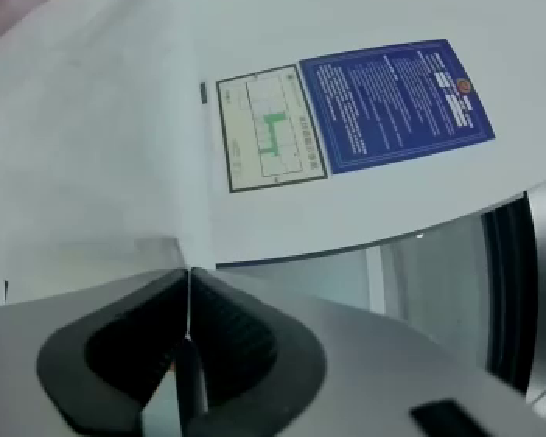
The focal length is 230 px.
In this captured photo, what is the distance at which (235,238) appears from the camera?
1.679 feet

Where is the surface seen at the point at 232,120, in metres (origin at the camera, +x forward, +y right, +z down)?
(0.523, -0.087, -0.230)

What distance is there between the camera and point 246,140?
1.702 ft

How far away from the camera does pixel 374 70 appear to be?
52.1 centimetres

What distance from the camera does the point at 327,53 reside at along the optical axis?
0.527m

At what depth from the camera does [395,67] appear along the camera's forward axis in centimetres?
52.0

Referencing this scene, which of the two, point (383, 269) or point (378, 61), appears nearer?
point (378, 61)

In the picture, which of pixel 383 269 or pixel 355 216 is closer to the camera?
pixel 355 216

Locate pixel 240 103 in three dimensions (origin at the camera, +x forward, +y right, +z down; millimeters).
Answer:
(524, -67, -276)

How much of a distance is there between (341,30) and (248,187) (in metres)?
0.500

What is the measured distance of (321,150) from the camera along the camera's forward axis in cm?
51.5

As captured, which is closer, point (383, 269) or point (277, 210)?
point (277, 210)

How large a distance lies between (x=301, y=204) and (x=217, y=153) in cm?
21.9

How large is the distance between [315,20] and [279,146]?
0.399 m

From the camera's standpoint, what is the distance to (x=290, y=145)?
0.517 meters

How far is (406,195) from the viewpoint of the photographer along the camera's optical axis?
510 mm

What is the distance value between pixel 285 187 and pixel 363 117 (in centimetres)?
23.9

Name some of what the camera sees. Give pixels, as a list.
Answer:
- cloth (75, 126)
